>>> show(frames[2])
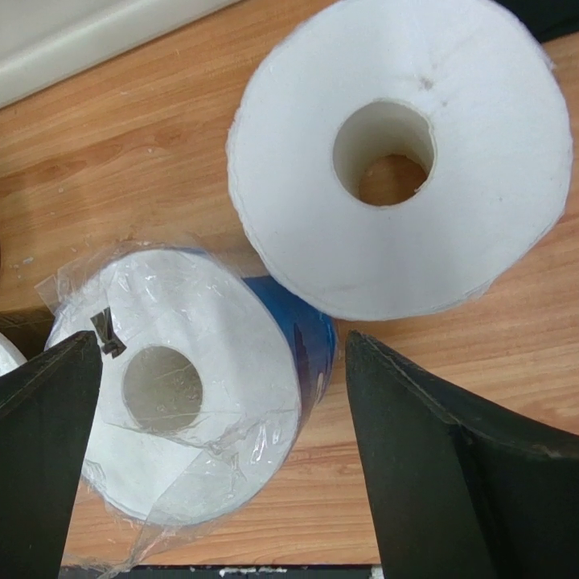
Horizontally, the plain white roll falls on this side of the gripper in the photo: right
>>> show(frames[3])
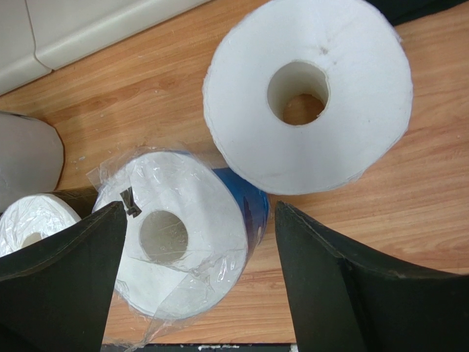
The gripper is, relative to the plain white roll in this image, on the left.
